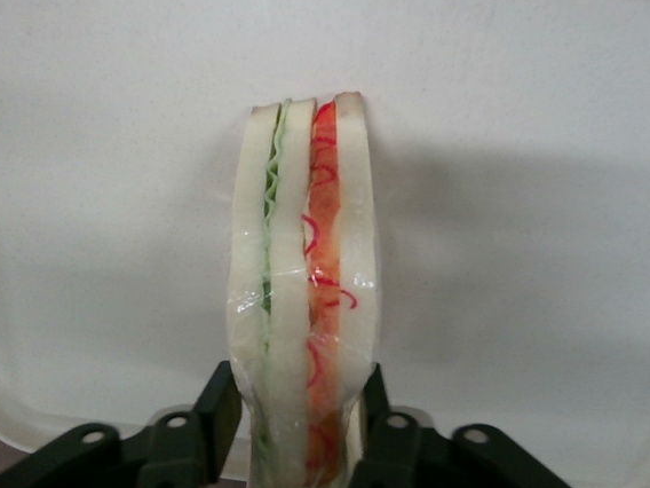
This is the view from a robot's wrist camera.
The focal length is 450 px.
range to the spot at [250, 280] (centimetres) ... 13.9
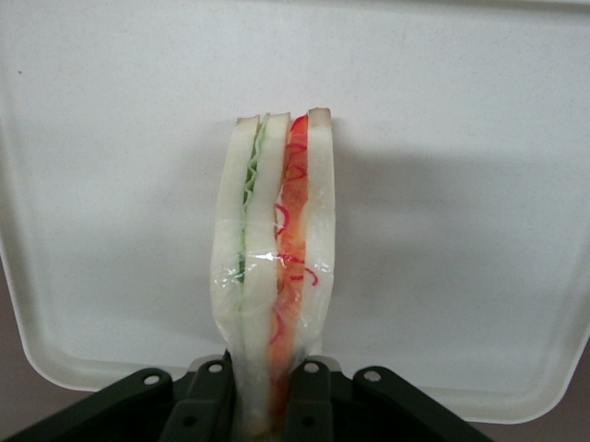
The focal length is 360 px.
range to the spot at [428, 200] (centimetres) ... 21.4
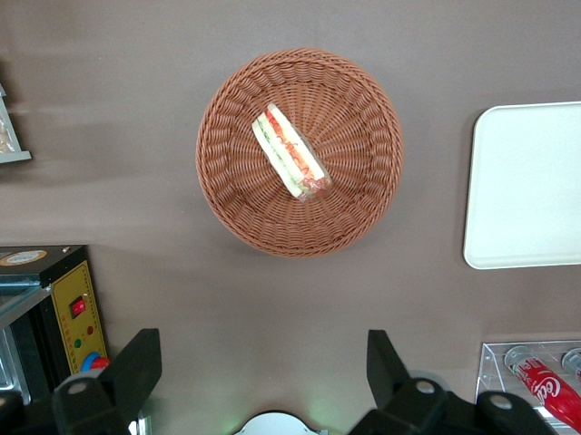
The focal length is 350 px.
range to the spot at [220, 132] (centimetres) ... 50.9
